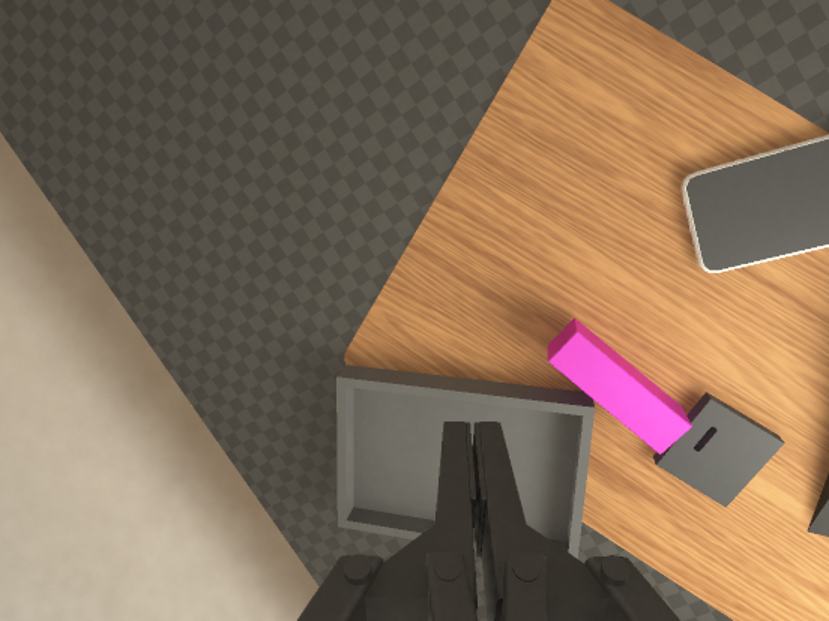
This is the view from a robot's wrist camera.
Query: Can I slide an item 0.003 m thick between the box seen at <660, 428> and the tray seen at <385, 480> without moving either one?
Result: yes
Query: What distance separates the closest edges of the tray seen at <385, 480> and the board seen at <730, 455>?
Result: about 0.051 m
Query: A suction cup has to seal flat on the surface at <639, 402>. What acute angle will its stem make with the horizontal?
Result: about 90°
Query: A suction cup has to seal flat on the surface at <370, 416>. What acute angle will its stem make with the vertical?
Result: about 0°
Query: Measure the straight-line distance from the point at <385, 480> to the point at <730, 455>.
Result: about 0.272 m
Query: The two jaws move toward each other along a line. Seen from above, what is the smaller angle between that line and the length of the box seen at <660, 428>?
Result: about 37°
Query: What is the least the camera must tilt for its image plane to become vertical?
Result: about 68°
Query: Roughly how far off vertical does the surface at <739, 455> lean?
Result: about 90°
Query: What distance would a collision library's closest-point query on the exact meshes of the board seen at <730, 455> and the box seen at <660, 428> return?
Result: about 0.008 m
